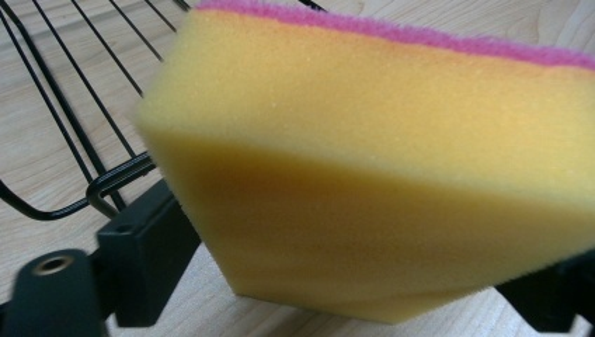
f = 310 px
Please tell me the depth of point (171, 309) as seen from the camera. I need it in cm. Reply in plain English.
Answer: Looks like 12.6 centimeters.
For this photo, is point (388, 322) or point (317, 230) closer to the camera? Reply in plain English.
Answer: I'd say point (317, 230).
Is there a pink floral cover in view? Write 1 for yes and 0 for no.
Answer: 0
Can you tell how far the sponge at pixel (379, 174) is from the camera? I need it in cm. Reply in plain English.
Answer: 4.1 centimeters.
